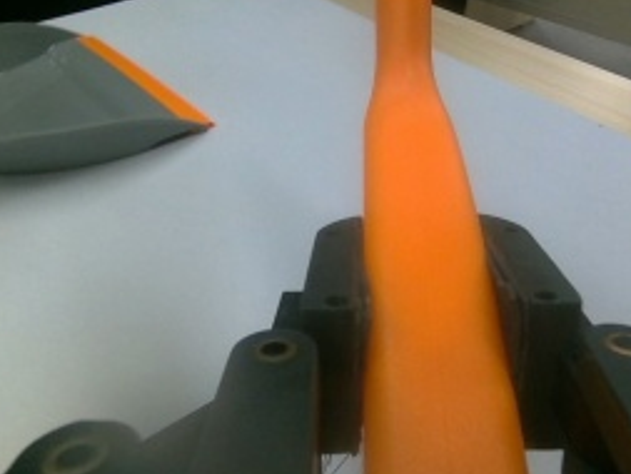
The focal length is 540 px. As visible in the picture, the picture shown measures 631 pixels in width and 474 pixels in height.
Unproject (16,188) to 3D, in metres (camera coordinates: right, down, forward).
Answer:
(-0.151, -0.025, 0.290)

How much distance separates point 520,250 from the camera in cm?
8.8

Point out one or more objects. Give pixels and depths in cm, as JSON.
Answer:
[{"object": "handle", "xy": [427, 308], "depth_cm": 8.0}]

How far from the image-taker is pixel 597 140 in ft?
0.900

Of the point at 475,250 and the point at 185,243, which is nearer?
the point at 475,250

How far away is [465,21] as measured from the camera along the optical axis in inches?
17.93

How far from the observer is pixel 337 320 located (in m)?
0.074

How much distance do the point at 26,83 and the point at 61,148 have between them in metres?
0.127

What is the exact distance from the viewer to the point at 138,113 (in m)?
0.325

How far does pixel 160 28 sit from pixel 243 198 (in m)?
0.240

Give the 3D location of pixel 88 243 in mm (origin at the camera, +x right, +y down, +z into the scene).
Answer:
(-100, 3, 253)

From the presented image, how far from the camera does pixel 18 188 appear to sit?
0.290 meters

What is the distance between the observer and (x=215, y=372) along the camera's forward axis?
19.3 cm

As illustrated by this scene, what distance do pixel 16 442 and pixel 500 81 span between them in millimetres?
304

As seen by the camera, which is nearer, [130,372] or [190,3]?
[130,372]

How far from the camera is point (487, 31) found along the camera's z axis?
0.437 metres

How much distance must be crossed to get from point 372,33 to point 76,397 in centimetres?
31.5

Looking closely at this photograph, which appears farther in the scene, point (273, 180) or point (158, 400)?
point (273, 180)
